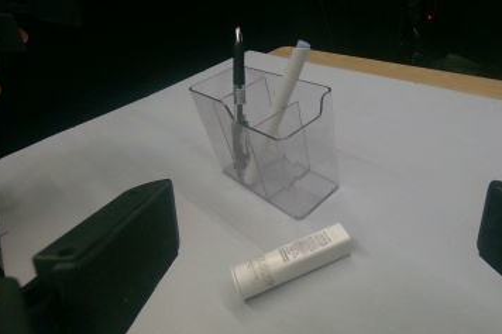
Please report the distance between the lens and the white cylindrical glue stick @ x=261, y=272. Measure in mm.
211 mm
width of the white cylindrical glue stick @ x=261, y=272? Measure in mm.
23 mm
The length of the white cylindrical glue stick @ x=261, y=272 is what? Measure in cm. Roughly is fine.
9 cm
